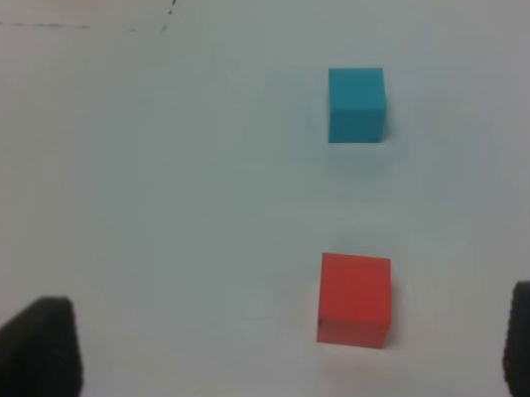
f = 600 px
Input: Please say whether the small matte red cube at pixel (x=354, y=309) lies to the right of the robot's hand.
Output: yep
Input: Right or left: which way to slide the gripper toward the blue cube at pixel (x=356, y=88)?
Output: Compared with the jaws, the blue cube at pixel (x=356, y=88) is off to the right.
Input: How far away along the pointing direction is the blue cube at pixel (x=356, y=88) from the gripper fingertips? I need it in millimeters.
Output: The blue cube at pixel (x=356, y=88) lies ahead of the gripper tips, along the gripper axis, by 321 mm.
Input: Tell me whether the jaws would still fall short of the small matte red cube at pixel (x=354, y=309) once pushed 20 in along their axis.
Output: nope
